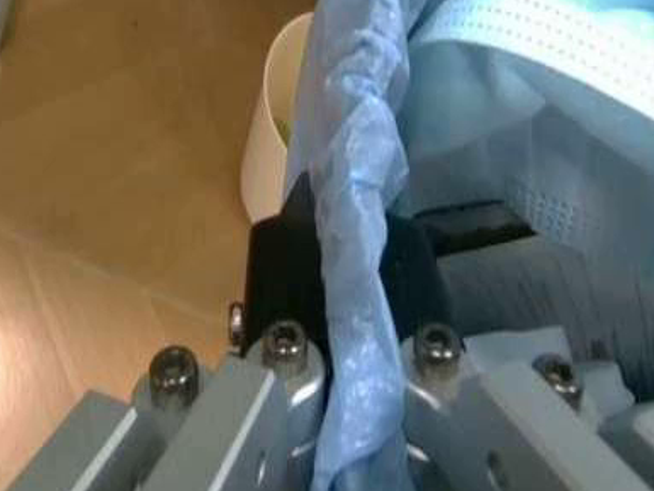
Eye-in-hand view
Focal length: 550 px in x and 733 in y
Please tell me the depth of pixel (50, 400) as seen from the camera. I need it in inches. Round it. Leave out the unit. 31
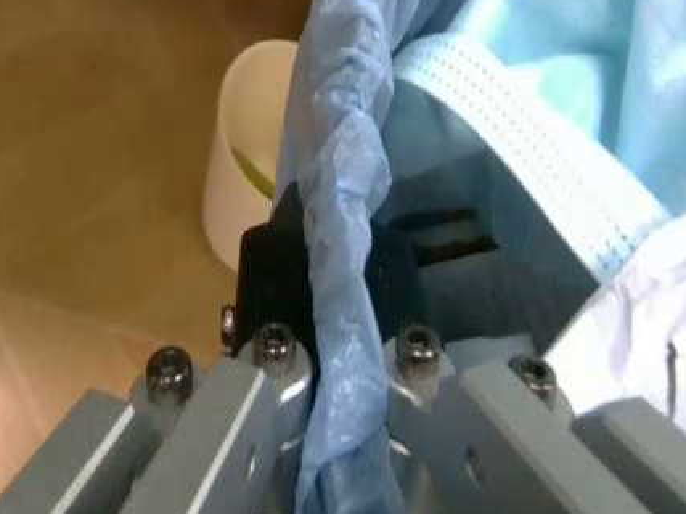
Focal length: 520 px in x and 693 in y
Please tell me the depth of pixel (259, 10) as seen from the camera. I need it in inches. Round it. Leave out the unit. 44
